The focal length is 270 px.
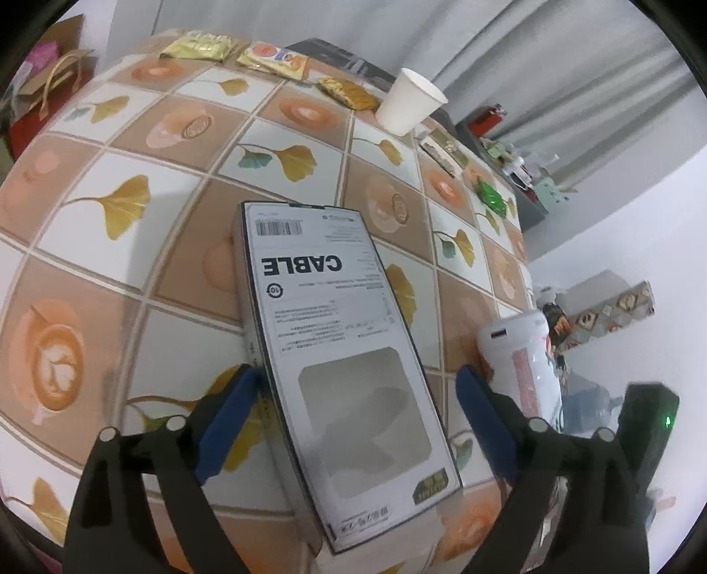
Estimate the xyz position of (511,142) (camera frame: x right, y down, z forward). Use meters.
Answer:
(0.789, -0.769, 1.020)

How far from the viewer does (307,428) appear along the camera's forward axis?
10.9cm

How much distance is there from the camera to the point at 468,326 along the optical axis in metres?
0.233

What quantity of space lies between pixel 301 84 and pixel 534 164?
119.7cm

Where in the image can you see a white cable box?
(345, 352)

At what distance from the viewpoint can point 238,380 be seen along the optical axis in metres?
0.099

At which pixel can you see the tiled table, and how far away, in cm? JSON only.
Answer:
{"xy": [176, 186], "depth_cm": 14.2}

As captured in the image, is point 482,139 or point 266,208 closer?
point 266,208

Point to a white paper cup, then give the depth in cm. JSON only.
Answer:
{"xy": [408, 104], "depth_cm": 27.0}

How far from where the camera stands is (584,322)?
1.127m

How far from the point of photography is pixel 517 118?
0.886 metres

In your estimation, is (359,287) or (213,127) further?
(213,127)

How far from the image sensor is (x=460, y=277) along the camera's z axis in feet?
0.840

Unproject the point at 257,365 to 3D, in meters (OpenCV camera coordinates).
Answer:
(-0.043, 0.031, 0.117)

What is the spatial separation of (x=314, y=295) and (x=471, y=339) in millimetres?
162

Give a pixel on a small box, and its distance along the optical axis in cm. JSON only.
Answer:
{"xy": [442, 150], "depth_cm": 33.1}

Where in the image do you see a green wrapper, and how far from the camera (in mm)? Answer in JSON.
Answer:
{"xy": [492, 194], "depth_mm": 372}

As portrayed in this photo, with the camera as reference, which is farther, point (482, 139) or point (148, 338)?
point (482, 139)

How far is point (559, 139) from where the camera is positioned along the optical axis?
88.9 cm

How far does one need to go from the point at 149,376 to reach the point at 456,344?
0.217 metres

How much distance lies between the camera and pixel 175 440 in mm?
62

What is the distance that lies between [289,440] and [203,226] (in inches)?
5.05
